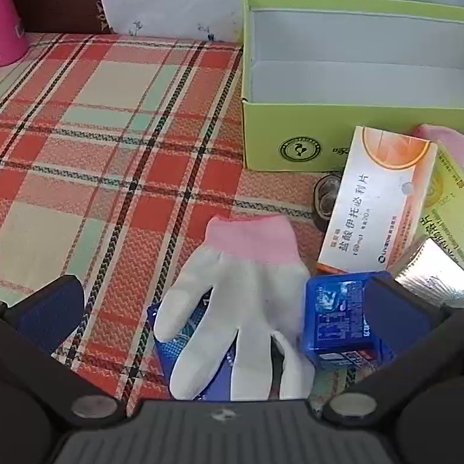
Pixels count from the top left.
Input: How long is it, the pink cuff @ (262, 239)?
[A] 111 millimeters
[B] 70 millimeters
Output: B
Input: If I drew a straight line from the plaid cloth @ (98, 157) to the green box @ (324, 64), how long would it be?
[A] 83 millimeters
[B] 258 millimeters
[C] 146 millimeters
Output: B
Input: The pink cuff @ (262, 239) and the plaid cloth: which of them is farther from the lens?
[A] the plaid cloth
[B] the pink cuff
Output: A
